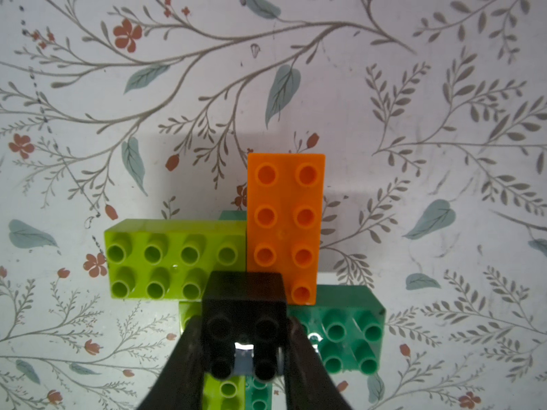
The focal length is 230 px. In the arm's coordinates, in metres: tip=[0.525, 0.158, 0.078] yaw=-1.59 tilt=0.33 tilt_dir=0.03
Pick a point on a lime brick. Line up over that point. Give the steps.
Lime brick: at (163, 255)
Where the gripper would land: (246, 331)
Gap right in the picture: about -0.038 m
Gap up in the picture: about 0.026 m
Picture right, in the arm's axes = (cos(yaw), sin(yaw)) = (cos(-1.59), sin(-1.59)) = (-0.019, -1.000)
Picture up, in the arm's axes = (-sin(yaw), cos(yaw)) = (1.000, -0.019)
Move = gap right * picture right + gap up * picture up = -0.038 * (-0.019, -1.000) + 0.026 * (1.000, -0.019) = (0.027, 0.038) m
New position = tip + move = (0.525, 0.158) + (0.027, 0.038) = (0.552, 0.196) m
Distance to move = sqrt(0.027^2 + 0.038^2) = 0.047 m
Lined up already (within 0.02 m)? 0.047 >= 0.02, so no
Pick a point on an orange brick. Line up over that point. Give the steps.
Orange brick: at (284, 177)
Where the gripper would land: (246, 331)
Gap right in the picture: about 0.016 m
Gap up in the picture: about 0.059 m
Picture right, in the arm's axes = (cos(yaw), sin(yaw)) = (cos(-1.59), sin(-1.59)) = (-0.019, -1.000)
Picture up, in the arm's axes = (-sin(yaw), cos(yaw)) = (1.000, -0.019)
Move = gap right * picture right + gap up * picture up = 0.016 * (-0.019, -1.000) + 0.059 * (1.000, -0.019) = (0.059, -0.017) m
New position = tip + move = (0.525, 0.158) + (0.059, -0.017) = (0.584, 0.141) m
Distance to move = sqrt(0.059^2 + (-0.017)^2) = 0.061 m
Lined up already (within 0.02 m)? 0.061 >= 0.02, so no
